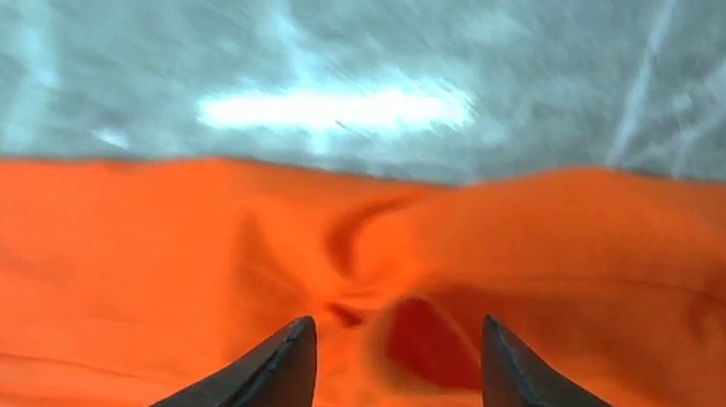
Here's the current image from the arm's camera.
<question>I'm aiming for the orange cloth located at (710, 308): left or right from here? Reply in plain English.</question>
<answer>Right for the orange cloth located at (710, 308).</answer>
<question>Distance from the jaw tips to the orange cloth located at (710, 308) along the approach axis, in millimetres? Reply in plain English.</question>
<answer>Roughly 18 millimeters.</answer>
